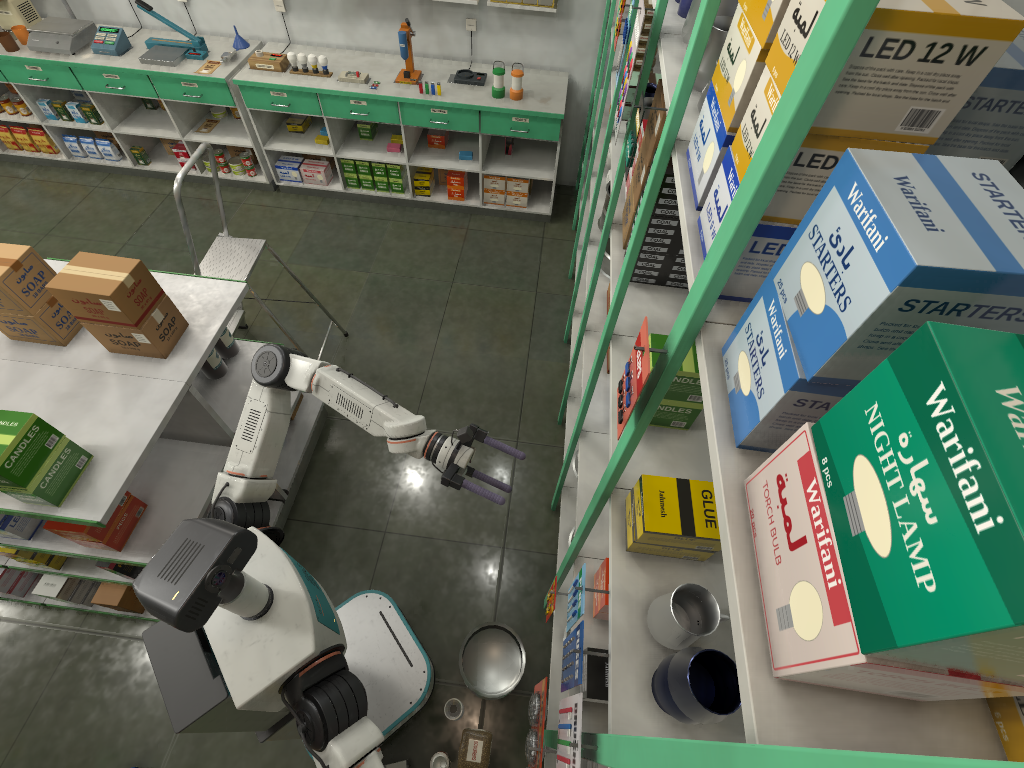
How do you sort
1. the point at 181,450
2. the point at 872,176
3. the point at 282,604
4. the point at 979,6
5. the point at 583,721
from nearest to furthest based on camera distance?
1. the point at 872,176
2. the point at 979,6
3. the point at 282,604
4. the point at 583,721
5. the point at 181,450

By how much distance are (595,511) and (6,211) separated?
499.4 centimetres

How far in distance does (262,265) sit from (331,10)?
5.931 feet

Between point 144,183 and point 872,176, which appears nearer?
point 872,176

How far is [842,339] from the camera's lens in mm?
405

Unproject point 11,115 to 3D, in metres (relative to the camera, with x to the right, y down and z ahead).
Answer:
(-3.810, -2.044, 3.725)

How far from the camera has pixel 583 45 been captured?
3.354 metres

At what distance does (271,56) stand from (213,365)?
251.2cm

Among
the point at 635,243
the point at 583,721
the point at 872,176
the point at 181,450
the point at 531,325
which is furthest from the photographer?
the point at 531,325

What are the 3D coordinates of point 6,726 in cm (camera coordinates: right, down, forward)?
(-200.3, 135.7, 194.0)

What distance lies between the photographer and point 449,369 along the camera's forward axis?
3.038 m

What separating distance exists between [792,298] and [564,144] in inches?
153.85

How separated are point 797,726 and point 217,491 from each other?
1.189 metres

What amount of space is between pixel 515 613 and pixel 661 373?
1862 mm

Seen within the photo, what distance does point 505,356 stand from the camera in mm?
3117

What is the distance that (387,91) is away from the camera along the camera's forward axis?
126.81 inches

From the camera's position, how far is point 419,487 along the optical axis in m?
2.588

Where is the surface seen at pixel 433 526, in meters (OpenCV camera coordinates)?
(-0.397, 0.720, 2.473)

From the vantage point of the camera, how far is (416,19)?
3.346 m

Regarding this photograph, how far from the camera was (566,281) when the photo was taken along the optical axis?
3535mm

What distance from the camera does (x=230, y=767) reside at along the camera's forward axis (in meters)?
1.899

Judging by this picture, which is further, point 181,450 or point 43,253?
point 43,253

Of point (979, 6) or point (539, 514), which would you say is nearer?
point (979, 6)
